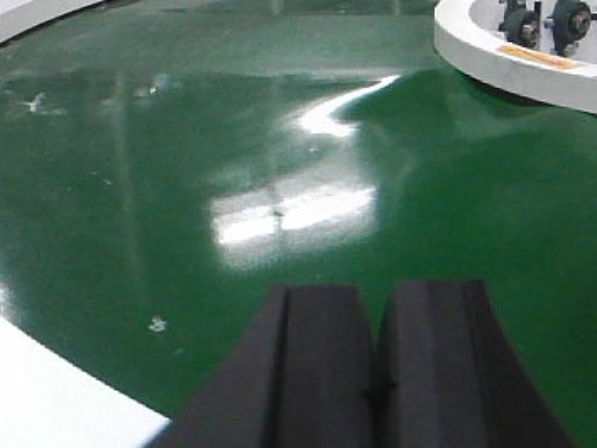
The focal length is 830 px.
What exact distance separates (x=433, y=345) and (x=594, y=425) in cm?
28.4

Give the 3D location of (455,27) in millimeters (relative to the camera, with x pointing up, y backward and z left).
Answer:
(197, -818, -158)

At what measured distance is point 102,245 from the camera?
1.702ft

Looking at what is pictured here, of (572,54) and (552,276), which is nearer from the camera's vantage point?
(552,276)

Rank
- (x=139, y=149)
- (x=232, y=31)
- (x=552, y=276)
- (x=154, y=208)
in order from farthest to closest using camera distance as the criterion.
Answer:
(x=232, y=31) → (x=139, y=149) → (x=154, y=208) → (x=552, y=276)

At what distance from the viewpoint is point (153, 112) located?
72.7cm

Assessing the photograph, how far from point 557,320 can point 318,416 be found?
353mm

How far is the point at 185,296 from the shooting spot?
0.463 meters

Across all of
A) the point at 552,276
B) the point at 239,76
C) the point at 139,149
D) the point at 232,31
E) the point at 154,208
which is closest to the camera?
the point at 552,276

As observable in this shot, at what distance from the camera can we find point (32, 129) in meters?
0.701

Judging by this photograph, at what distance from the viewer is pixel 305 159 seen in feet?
2.046

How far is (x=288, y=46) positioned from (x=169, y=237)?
0.430 m

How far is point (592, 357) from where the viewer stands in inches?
15.57

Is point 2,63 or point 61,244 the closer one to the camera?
point 61,244

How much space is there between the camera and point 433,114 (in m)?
0.697

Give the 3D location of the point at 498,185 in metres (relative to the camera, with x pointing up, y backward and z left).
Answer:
(0.026, -0.567, -0.137)

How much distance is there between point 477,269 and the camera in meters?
0.472

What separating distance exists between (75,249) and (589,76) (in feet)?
1.366

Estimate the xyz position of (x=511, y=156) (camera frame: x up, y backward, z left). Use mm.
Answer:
(50, -611, -159)

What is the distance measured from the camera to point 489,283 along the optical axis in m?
0.458

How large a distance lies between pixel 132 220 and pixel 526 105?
35.4cm

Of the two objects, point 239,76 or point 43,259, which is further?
point 239,76

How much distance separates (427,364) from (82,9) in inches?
41.82
